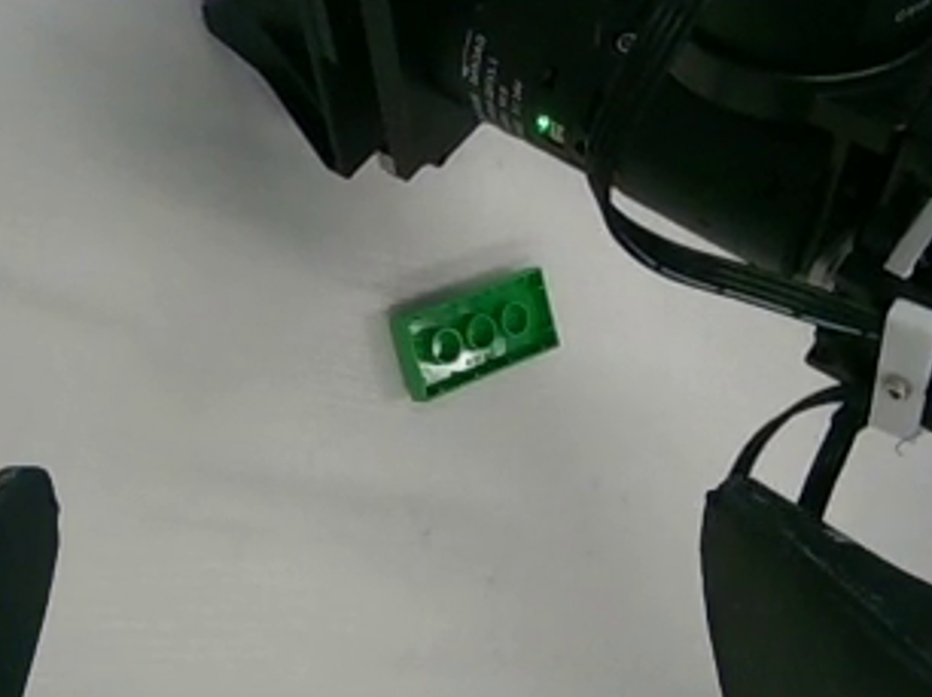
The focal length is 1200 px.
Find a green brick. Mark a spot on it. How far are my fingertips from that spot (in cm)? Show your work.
Where the fingertips would meet: pixel (370, 497), depth ≈ 14.9 cm
Green brick: pixel (458, 342), depth ≈ 42.0 cm
Ahead = object depth − fingertip depth = 42.0 − 14.9 = 27.1 cm
Right of the fingertips ≈ 2.1 cm
Down from the fingertips ≈ -2.4 cm
Total distance = √(ahead² + right² + down²) = √(27.1² + 2.1² + (-2.4)²) = 27.3 cm
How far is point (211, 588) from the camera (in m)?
0.386
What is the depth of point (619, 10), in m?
0.264
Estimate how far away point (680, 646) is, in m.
0.499
